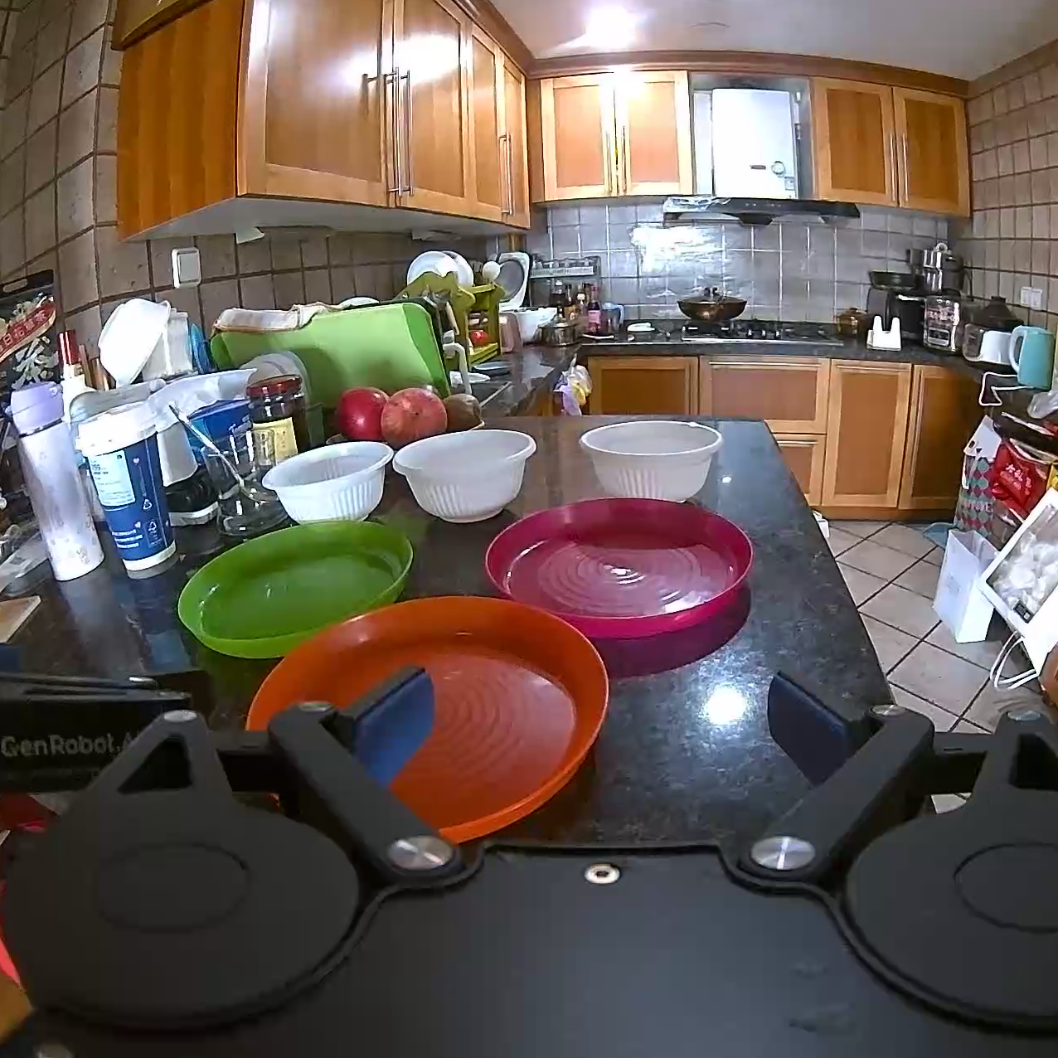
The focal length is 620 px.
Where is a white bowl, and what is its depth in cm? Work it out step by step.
Pixel: (463, 477)
Endpoints: (410, 486), (524, 466)
Apparent size = sqrt((524 - 410)**2 + (486 - 466)**2) = 116 px
Real size ~ 9.8 cm
Depth = focal length * real size / apparent size = 620 * 9.8 / 116 = 52.4 cm
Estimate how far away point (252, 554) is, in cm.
45.8
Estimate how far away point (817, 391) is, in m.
2.63
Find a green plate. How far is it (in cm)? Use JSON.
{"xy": [279, 589], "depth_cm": 42.8}
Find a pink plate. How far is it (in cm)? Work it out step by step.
Pixel: (620, 566)
Endpoints: (486, 568), (749, 568)
Apparent size = 749 - 486 = 263 px
Real size ~ 18.2 cm
Depth = focal length * real size / apparent size = 620 * 18.2 / 263 = 42.9 cm
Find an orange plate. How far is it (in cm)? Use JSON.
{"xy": [518, 682], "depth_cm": 32.4}
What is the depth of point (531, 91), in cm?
240.6
